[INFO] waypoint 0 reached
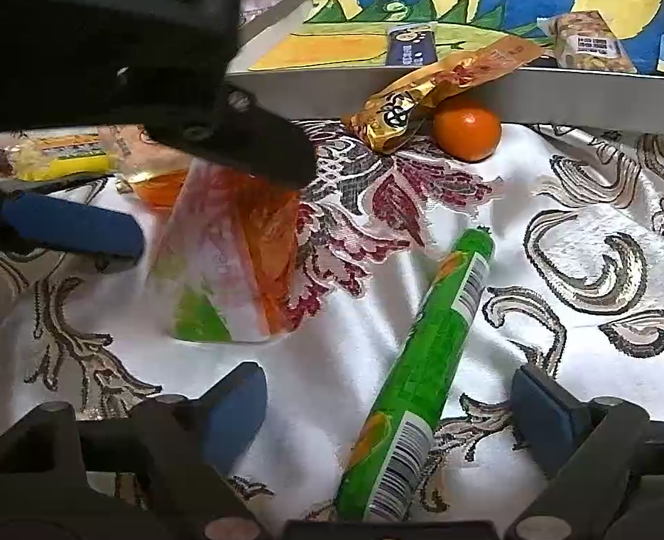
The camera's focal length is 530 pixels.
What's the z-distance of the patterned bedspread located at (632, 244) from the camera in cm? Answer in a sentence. Seen from the camera, the patterned bedspread located at (632, 244) lies at a depth of 18.4 cm.
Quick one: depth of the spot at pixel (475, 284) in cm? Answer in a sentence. The camera depth at the spot at pixel (475, 284) is 16.9 cm.
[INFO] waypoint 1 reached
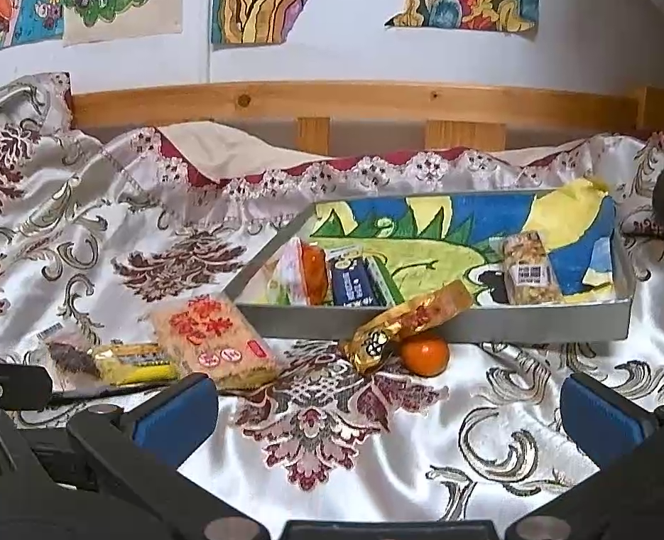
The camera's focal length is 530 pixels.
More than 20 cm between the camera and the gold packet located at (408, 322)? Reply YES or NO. YES.
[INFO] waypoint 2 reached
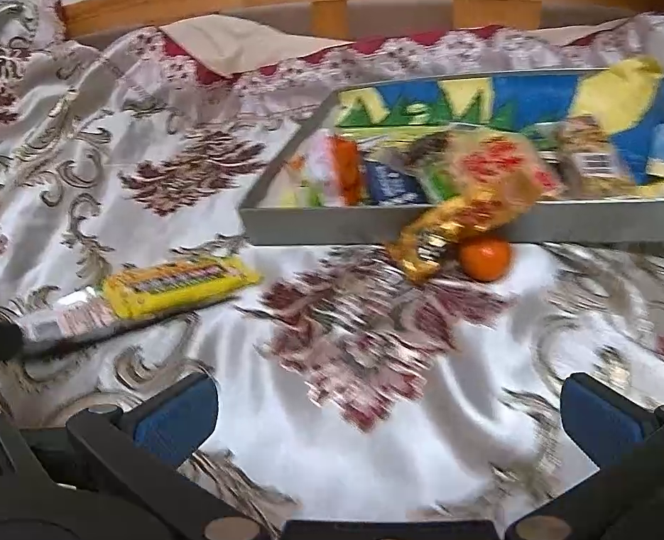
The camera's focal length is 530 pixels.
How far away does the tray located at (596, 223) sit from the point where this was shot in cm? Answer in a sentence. The estimated depth of the tray located at (596, 223) from the camera is 30.8 cm.
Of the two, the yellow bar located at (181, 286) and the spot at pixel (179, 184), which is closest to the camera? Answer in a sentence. Of the yellow bar located at (181, 286) and the spot at pixel (179, 184), the shallower in depth is the yellow bar located at (181, 286).
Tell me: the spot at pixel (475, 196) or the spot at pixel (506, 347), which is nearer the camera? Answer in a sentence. The nearer to the camera, of the spot at pixel (475, 196) and the spot at pixel (506, 347), is the spot at pixel (506, 347).
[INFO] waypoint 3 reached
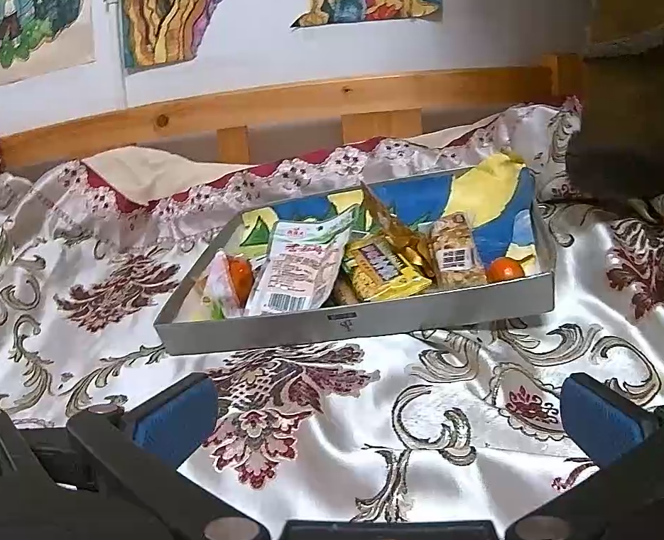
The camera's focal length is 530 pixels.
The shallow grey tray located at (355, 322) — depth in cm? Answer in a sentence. As far as I can tell, the shallow grey tray located at (355, 322) is 41.4 cm from the camera.
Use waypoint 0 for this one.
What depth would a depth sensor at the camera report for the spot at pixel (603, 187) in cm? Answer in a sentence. The camera depth at the spot at pixel (603, 187) is 22.6 cm.
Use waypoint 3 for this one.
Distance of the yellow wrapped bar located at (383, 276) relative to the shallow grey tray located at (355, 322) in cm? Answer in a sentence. As the crow flies, the shallow grey tray located at (355, 322) to the yellow wrapped bar located at (383, 276) is 4.6 cm.
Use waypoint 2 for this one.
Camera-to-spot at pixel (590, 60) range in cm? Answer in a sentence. Along the camera's viewing axis, the spot at pixel (590, 60) is 53.0 cm out.
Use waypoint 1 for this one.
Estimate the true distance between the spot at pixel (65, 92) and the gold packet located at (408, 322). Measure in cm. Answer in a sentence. Between the spot at pixel (65, 92) and the gold packet located at (408, 322), the distance is 73.3 cm.
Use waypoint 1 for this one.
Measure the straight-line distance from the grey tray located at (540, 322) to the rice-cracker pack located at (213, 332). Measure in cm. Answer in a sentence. Measured point to point, the grey tray located at (540, 322) and the rice-cracker pack located at (213, 332) are 24.5 cm apart.
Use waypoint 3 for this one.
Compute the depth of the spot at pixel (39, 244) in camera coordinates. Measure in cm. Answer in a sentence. The camera sees the spot at pixel (39, 244) at a depth of 64.2 cm.
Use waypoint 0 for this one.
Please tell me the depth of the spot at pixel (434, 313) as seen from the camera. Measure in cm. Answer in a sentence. The depth of the spot at pixel (434, 313) is 15.8 cm.
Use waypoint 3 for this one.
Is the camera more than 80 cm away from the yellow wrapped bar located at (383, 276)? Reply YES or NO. NO.
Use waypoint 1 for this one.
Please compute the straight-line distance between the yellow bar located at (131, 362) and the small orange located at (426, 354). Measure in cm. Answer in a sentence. A string stretched from the yellow bar located at (131, 362) to the small orange located at (426, 354) would measure 22.2 cm.
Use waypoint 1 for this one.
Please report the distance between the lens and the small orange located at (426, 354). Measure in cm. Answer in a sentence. The camera is separated from the small orange located at (426, 354) by 35.4 cm.
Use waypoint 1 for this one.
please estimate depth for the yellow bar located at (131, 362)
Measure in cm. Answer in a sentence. Relative to the camera, the yellow bar located at (131, 362) sits at a depth of 38.6 cm.
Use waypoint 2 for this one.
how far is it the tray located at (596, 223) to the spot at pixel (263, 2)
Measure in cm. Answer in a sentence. The distance of the tray located at (596, 223) from the spot at pixel (263, 2) is about 55.1 cm.
